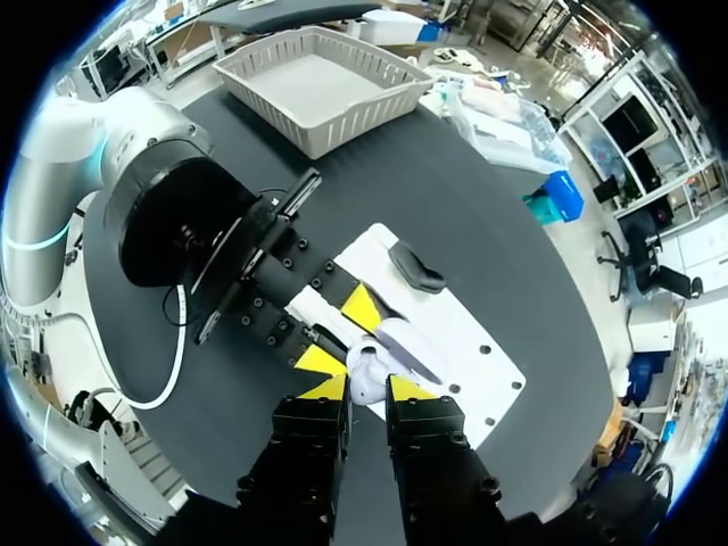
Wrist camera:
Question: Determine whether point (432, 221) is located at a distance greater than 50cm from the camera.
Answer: No

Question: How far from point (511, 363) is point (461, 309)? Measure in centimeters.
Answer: 10.9cm

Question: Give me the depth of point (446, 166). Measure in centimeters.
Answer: 31.8cm

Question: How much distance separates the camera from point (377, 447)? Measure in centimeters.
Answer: 23.6cm

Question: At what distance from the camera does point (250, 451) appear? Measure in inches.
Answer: 8.4in

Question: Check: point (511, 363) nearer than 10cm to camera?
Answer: No

